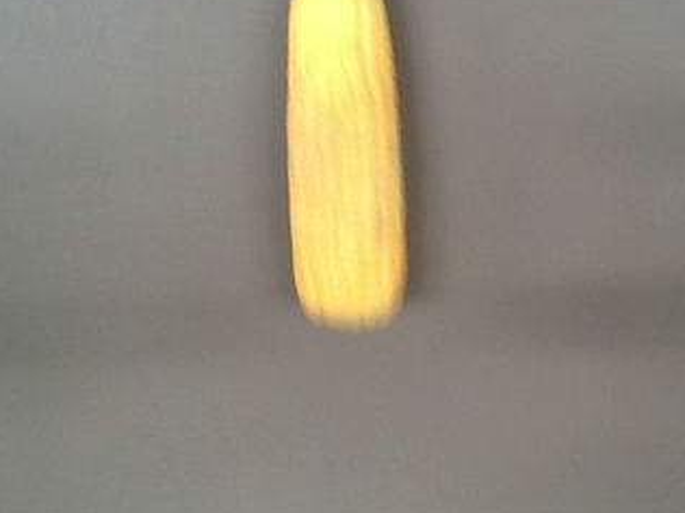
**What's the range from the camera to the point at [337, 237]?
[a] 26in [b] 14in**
[b] 14in

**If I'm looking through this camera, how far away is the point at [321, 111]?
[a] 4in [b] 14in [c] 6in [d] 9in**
[b] 14in

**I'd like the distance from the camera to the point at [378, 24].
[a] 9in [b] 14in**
[b] 14in

